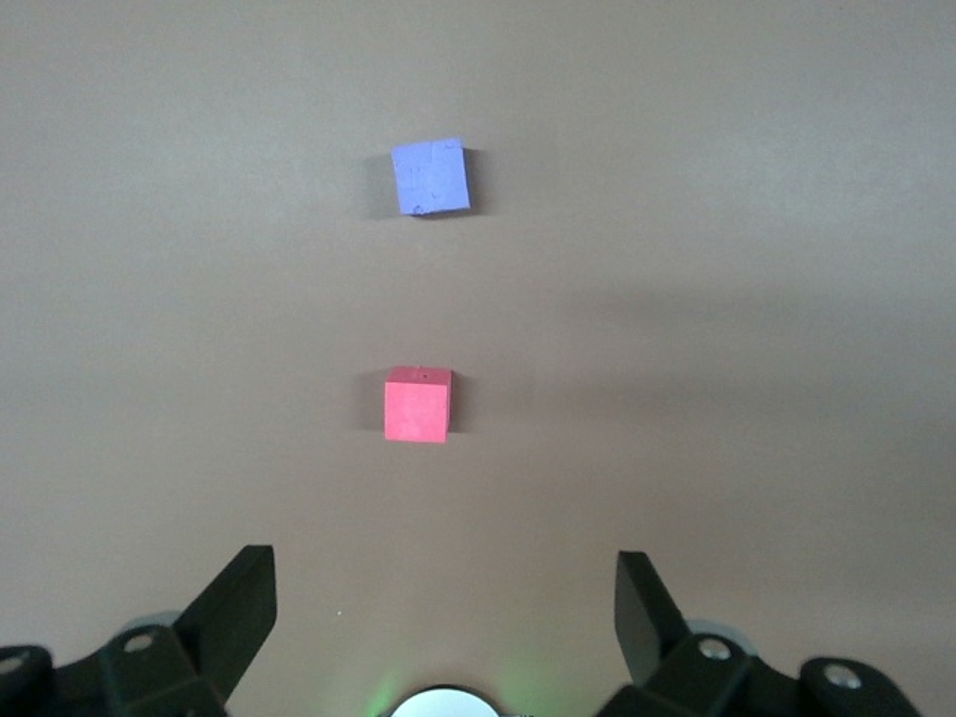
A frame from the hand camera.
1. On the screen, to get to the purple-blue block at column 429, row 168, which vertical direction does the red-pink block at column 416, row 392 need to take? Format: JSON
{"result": "up"}
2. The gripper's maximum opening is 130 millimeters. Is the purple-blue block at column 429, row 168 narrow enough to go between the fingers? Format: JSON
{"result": true}
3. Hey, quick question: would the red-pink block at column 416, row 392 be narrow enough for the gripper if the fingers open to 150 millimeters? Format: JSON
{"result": true}
